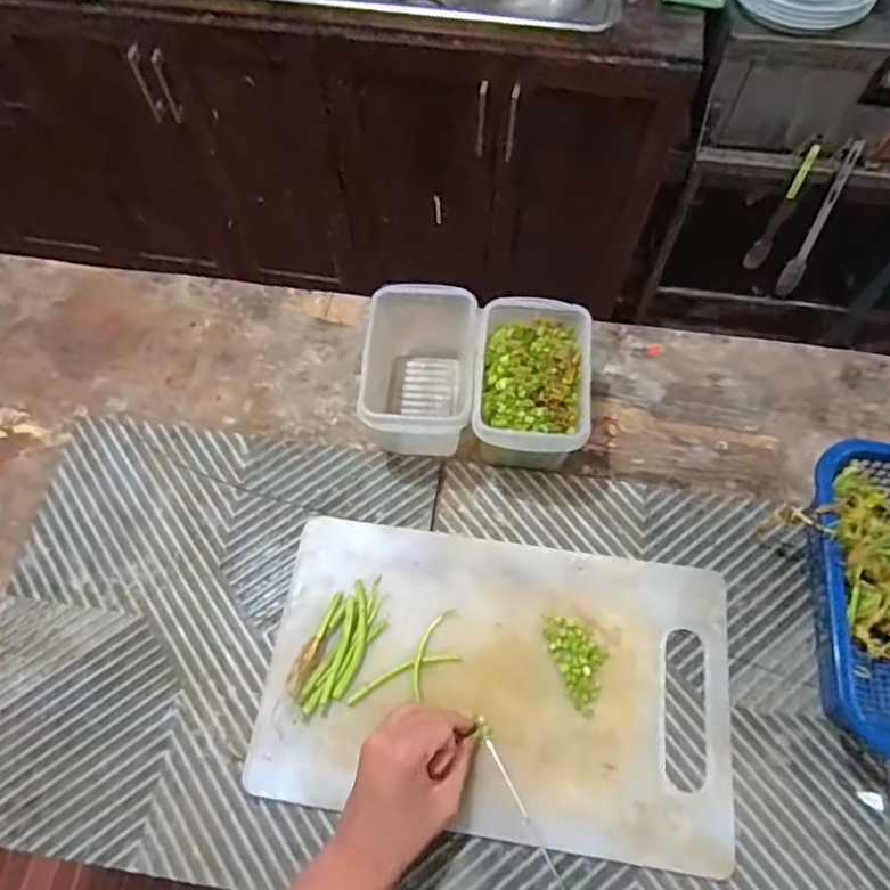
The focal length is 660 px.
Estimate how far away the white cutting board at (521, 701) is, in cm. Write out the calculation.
Opposite edges: (272, 648), (730, 732)
Real size ≈ 40.9 cm
Size in pixels = sqrt((730 - 272)^2 + (732 - 648)^2) = 466 px
Distance from the camera = focal length * real size / size in pixels = 660 * 40.9 / 466 = 57.9 cm
